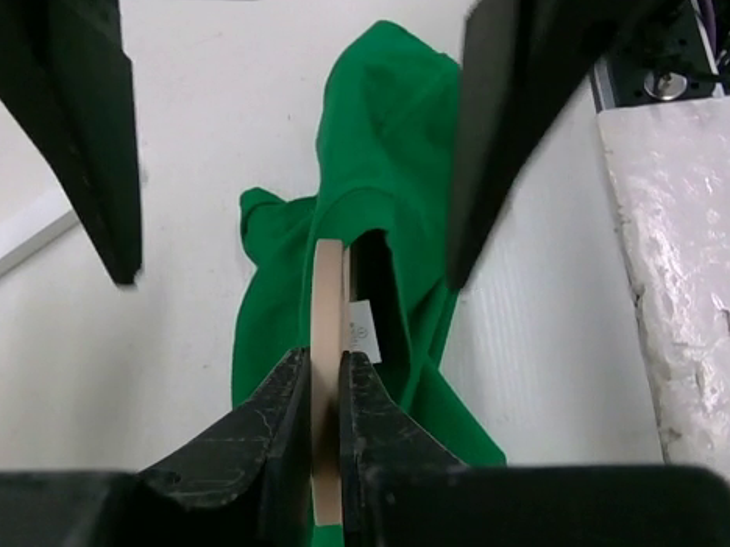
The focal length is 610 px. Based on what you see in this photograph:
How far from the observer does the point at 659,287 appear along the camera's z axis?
42.4cm

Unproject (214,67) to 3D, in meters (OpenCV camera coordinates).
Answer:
(-0.135, -0.184, 0.550)

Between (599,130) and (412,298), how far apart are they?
0.681 feet

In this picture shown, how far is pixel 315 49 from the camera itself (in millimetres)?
542

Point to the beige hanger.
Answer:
(331,304)

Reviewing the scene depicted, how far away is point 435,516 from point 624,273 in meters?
0.440

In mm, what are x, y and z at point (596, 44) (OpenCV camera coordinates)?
(43, -42, 115)

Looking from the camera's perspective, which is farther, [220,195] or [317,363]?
[220,195]

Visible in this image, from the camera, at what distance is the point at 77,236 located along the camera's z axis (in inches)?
19.90

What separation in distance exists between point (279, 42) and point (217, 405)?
0.324 meters

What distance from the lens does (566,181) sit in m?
0.465

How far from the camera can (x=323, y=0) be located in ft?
1.842

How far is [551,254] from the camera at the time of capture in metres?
0.445

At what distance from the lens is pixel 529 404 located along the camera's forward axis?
0.409m

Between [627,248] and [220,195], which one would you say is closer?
[627,248]

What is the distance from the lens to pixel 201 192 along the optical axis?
1.653 feet

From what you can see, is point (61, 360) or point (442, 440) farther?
point (61, 360)

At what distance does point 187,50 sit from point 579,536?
60.0 centimetres
